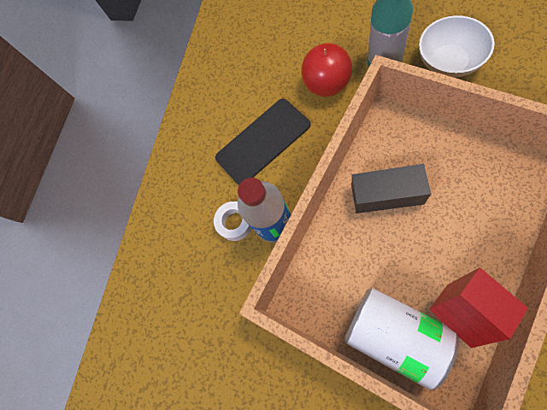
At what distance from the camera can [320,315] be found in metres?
0.492

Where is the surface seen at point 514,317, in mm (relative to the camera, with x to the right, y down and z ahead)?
(239, 111, 360)

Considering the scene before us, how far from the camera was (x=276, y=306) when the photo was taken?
0.506 meters

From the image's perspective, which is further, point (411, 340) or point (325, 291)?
point (325, 291)

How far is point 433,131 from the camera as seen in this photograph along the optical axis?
1.777 feet

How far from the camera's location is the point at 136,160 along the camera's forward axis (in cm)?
148.6

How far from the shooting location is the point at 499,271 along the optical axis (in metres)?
0.468

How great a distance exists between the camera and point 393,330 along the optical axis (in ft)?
1.320

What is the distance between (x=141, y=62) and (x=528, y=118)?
62.49 inches

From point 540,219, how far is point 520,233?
3.2 centimetres

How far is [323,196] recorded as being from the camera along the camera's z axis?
535 millimetres

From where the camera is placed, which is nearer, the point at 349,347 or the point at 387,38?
the point at 349,347

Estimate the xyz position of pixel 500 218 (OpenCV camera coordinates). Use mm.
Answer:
(304, 18, 487)

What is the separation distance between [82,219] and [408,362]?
1.390m

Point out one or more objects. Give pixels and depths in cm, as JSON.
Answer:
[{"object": "can", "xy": [403, 339], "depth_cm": 39.8}, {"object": "bowl", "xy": [455, 45], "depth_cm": 57.7}, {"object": "bottle", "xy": [262, 208], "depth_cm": 42.2}]

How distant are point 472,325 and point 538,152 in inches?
11.20

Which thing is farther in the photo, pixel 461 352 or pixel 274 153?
pixel 274 153

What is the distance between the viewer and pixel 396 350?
0.399 m
